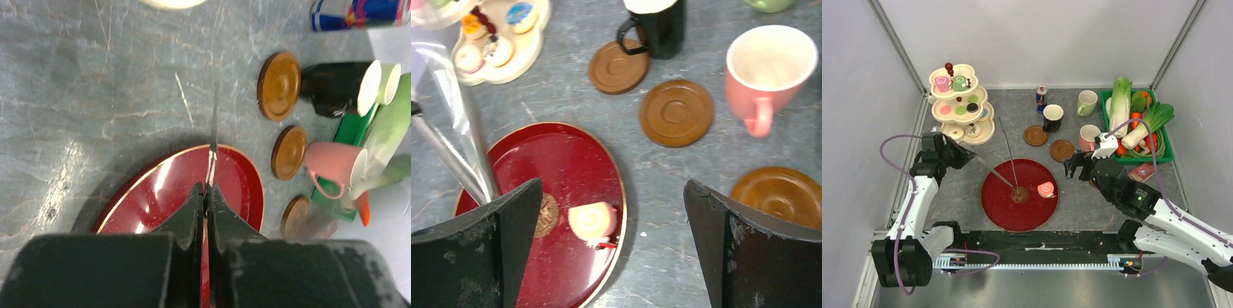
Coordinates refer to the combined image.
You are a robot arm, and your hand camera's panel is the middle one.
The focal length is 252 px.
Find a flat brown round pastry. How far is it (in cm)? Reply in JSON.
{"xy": [546, 215], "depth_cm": 39.3}
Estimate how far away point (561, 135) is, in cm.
43.4
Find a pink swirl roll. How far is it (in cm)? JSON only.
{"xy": [592, 221], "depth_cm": 33.1}
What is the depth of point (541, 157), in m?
0.432
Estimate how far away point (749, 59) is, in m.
0.298
